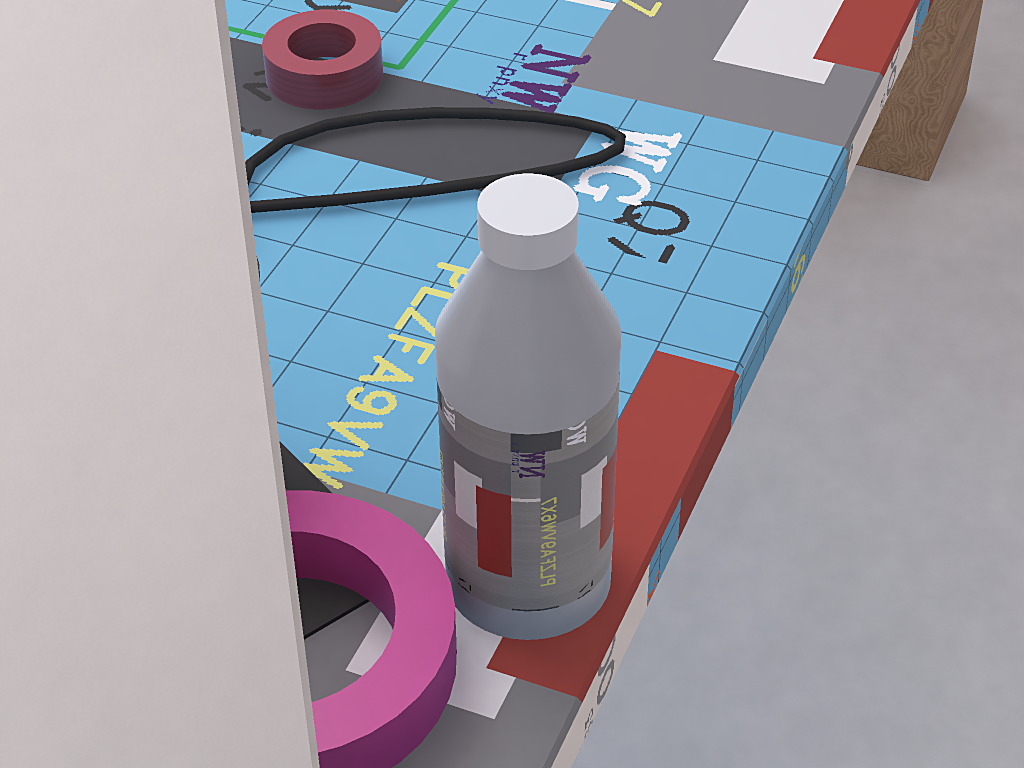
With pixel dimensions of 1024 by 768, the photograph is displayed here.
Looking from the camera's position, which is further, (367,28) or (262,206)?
(367,28)

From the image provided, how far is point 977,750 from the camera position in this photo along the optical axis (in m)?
1.560

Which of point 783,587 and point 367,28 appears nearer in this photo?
point 367,28

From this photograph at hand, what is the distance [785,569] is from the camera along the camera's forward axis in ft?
5.589

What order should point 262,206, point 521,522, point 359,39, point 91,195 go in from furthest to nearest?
1. point 359,39
2. point 262,206
3. point 521,522
4. point 91,195

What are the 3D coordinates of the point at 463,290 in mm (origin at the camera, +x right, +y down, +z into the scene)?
(-15, -29, 593)

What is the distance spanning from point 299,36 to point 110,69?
63.3 cm

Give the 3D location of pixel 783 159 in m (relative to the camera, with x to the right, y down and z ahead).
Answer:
(0.121, -0.100, 0.865)

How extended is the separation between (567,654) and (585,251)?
21.8 centimetres

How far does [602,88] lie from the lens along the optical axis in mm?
907

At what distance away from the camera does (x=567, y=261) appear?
0.581 metres

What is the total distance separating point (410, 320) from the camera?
78.6 cm

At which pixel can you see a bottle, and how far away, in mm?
(528, 419), 592 mm

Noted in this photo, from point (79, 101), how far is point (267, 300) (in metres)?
0.505

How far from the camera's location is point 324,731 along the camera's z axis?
604 millimetres

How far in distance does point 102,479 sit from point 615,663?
367mm

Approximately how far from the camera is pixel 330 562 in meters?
0.673

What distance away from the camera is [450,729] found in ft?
2.086
